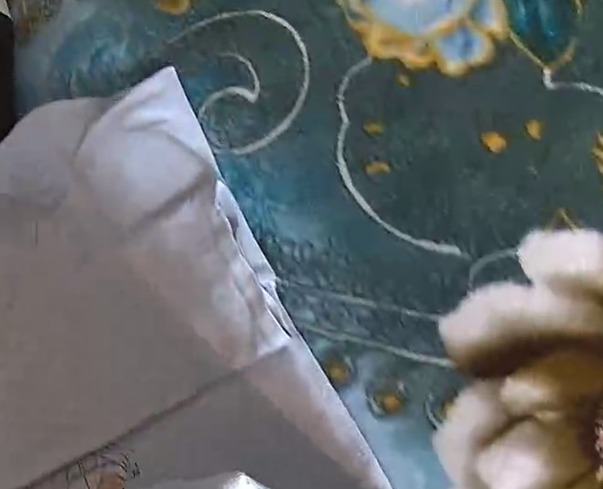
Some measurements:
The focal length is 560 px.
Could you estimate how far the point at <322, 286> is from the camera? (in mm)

about 251 millimeters

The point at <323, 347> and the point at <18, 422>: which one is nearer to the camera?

the point at <323, 347>

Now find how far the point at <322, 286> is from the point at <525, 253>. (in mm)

about 92 millimeters

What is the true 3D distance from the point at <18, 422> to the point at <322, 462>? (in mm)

about 203 millimeters

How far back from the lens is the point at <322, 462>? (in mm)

about 235 millimeters

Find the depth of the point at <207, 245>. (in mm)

about 267 millimeters

